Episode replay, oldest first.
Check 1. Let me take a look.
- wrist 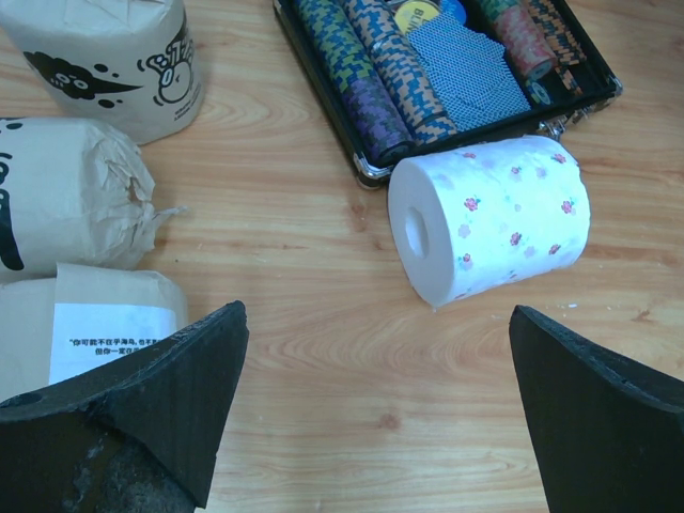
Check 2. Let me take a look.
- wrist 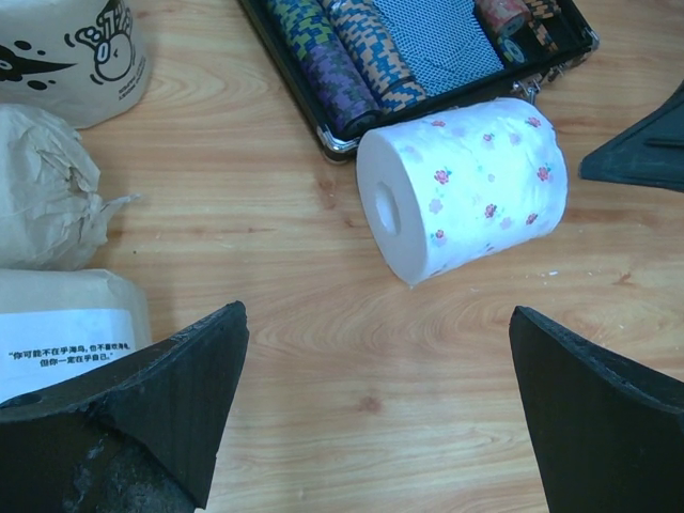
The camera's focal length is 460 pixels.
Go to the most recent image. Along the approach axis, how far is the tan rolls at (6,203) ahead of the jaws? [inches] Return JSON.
{"estimate_in": 3.3}
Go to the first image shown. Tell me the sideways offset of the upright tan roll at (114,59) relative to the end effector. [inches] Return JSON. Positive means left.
{"left_in": 6.6}
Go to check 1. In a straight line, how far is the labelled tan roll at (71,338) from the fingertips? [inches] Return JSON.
{"estimate_in": 6.5}
